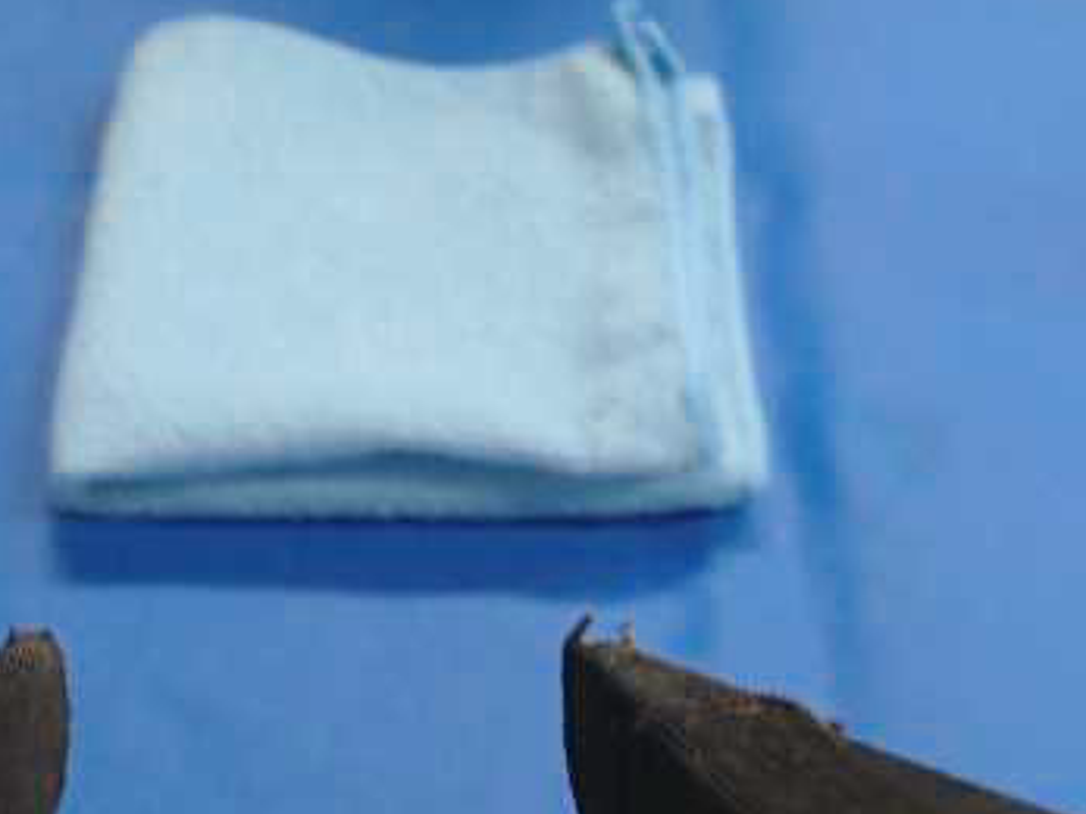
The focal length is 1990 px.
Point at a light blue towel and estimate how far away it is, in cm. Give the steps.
Position in the image: (386, 286)
Edge pixels: (83, 274), (737, 256)
Size in the image = √((737 - 83)² + (274 - 256)²) = 654 px
True size ≈ 14.6 cm
Distance from the camera = focal length × true size / size in the image = 1990 × 14.6 / 654 = 44.4 cm
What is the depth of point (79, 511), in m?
0.411
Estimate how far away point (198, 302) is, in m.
0.435
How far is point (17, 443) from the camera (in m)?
0.425
